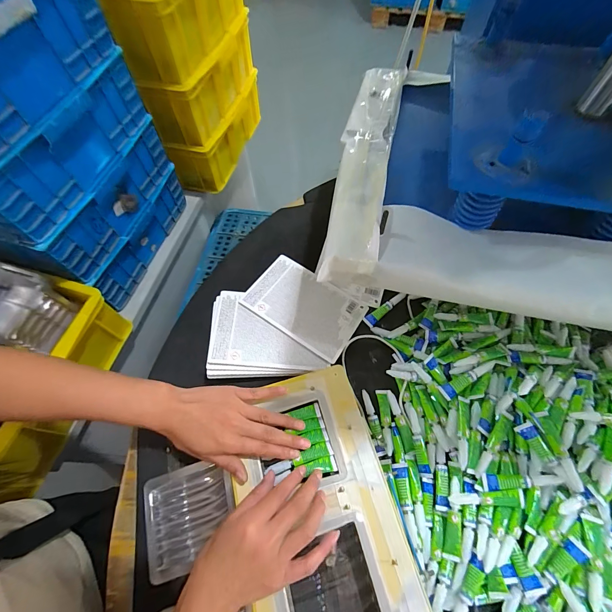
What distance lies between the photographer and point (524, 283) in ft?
1.096

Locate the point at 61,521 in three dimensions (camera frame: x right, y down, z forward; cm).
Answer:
(-29.3, 25.9, 38.2)

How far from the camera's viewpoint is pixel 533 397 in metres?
0.395

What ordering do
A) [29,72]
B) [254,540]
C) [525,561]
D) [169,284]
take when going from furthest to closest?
[169,284] > [29,72] > [525,561] > [254,540]

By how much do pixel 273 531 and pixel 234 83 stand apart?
94.2cm

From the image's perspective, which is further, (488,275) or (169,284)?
(169,284)

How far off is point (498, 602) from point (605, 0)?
81.4cm

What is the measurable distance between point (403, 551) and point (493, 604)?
0.109 m

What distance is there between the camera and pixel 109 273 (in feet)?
2.136

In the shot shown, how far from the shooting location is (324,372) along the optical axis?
1.390ft

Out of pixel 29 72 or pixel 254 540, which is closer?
pixel 254 540

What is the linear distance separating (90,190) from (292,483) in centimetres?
58.7

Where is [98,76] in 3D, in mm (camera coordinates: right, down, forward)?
(-341, -377, 522)

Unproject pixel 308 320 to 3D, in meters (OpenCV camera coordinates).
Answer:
(0.003, 0.022, 0.476)

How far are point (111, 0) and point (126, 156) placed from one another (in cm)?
23.8

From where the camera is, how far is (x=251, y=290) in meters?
0.487

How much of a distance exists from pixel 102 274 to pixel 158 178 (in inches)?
10.10

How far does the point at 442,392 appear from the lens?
409 millimetres

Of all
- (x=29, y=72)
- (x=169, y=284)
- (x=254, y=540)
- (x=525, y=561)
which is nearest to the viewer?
(x=254, y=540)

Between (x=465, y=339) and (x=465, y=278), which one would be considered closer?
(x=465, y=278)

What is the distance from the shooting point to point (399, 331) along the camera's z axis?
459 millimetres

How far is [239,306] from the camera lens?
1.551ft

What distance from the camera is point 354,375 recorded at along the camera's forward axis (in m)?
0.460
